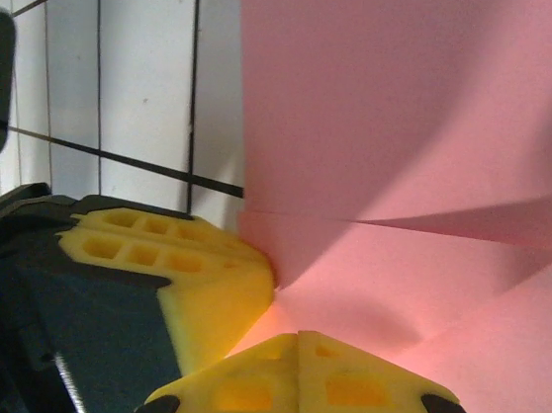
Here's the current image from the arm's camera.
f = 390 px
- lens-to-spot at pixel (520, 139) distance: 77 mm
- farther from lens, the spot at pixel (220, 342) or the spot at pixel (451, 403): the spot at pixel (220, 342)
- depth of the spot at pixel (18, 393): 114 mm
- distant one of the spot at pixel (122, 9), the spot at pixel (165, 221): the spot at pixel (122, 9)
